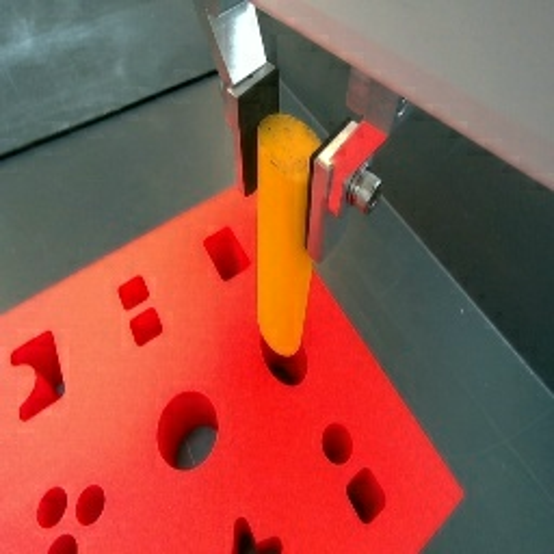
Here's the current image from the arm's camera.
- does the point at <185, 161> exceed 50 centimeters in distance from the camera
A. No
B. Yes
- A. No
- Looking at this photo, what's the depth of the point at <94, 100>?
A. 75 centimeters
B. 40 centimeters
- B. 40 centimeters
- What distance separates the point at <20, 87> from the camera?
A. 15 centimeters
B. 38 centimeters
C. 24 centimeters
D. 10 centimeters
- B. 38 centimeters
- What's the z-distance of the point at <185, 249> from the camera?
A. 171 centimeters
B. 91 centimeters
C. 26 centimeters
D. 49 centimeters
- C. 26 centimeters
- What's the z-distance of the point at <494, 117> from the camera?
A. 28 centimeters
B. 6 centimeters
C. 13 centimeters
D. 61 centimeters
- B. 6 centimeters
